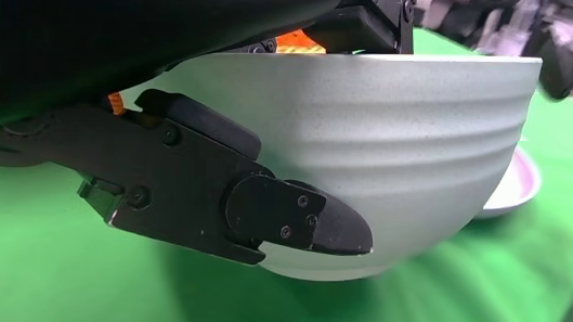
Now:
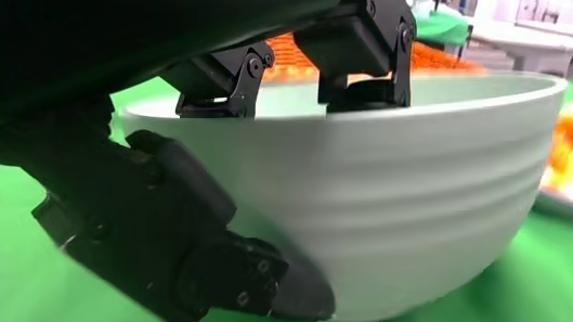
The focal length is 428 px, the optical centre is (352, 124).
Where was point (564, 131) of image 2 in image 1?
hidden
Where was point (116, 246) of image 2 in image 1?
on the gripper
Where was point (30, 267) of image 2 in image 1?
out of view
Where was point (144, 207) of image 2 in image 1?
on the gripper
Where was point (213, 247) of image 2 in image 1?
on the gripper
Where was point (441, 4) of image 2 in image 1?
out of view
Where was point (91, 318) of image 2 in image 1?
out of view
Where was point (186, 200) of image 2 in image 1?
on the gripper
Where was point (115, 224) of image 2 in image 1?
on the gripper
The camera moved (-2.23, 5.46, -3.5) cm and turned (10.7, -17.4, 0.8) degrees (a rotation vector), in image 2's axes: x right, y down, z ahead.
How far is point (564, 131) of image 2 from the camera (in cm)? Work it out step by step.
Match in image 1: hidden, so can't triangulate
Estimated depth: about 39.0 cm
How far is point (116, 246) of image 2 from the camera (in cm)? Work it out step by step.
Match in image 1: it moves with the camera, so can't triangulate
Estimated depth: about 6.5 cm
